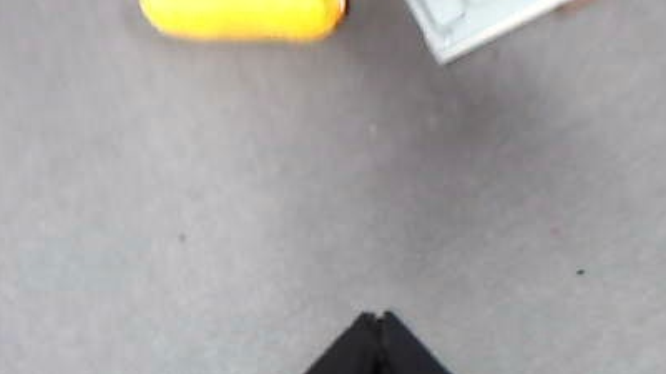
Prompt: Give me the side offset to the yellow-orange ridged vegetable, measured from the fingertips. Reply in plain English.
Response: With respect to the gripper tips, the lateral displacement of the yellow-orange ridged vegetable is 81 mm to the left.

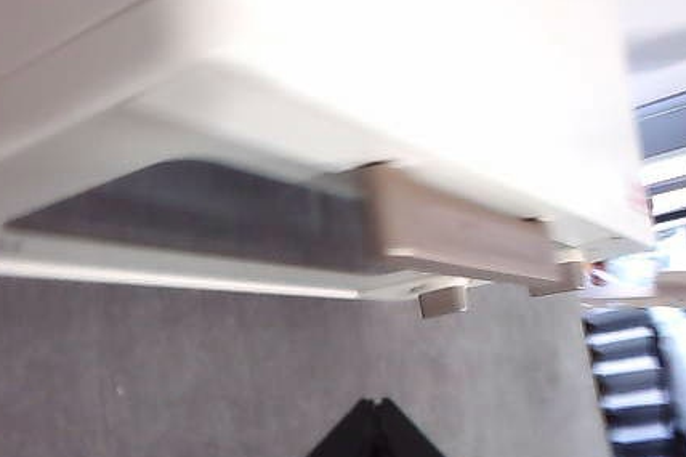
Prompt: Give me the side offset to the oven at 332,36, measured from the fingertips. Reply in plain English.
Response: With respect to the gripper tips, the lateral displacement of the oven at 332,36 is 10 mm to the left.

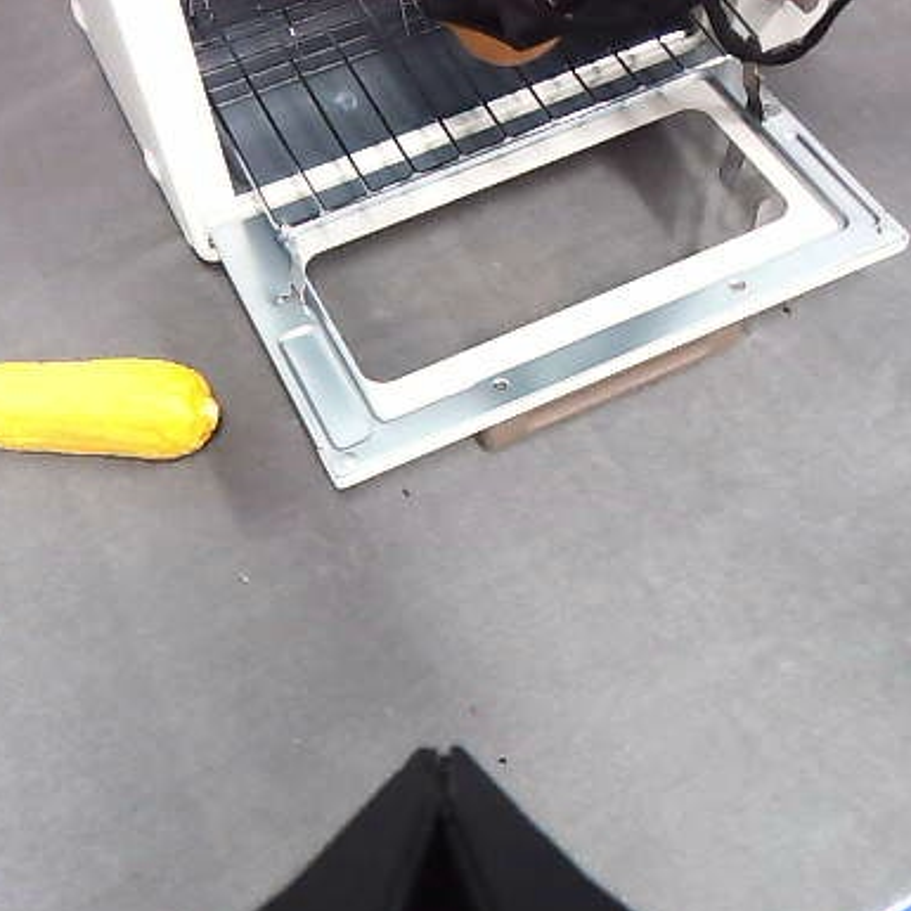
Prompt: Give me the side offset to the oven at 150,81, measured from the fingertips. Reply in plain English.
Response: With respect to the gripper tips, the lateral displacement of the oven at 150,81 is 117 mm to the left.

